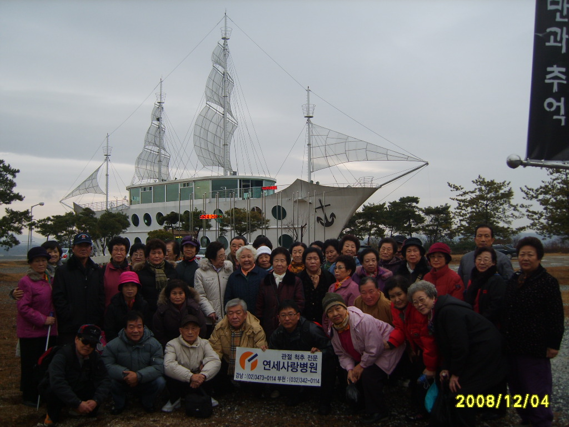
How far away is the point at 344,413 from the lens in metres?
4.19

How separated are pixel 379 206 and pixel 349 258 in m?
30.2

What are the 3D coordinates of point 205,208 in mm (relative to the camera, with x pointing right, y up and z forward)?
(-5659, 340, 31594)

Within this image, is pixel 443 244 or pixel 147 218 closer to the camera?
pixel 443 244

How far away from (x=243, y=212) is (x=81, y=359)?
80.7ft

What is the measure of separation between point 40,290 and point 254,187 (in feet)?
88.6

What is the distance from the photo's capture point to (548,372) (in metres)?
3.57

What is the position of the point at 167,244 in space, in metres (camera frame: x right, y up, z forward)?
(-1.70, -0.45, 6.38)

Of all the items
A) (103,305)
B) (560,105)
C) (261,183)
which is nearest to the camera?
(560,105)

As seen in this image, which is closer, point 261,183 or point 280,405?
point 280,405

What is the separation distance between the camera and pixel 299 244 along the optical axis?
6.08 meters

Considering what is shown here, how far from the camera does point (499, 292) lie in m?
3.92

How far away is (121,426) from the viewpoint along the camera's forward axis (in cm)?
395

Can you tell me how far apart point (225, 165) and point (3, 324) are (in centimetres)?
2730

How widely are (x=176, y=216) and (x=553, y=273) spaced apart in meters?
23.9

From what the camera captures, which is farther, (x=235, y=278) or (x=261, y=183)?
(x=261, y=183)

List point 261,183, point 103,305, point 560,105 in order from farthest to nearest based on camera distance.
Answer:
point 261,183 > point 103,305 > point 560,105

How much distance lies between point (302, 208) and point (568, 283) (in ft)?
53.7

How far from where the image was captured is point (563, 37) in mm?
3875

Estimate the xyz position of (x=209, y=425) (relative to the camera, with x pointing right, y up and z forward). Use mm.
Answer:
(-676, -1916, 3969)

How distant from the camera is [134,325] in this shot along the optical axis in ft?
14.0

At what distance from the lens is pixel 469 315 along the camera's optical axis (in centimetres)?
355

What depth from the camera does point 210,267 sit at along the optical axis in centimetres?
534
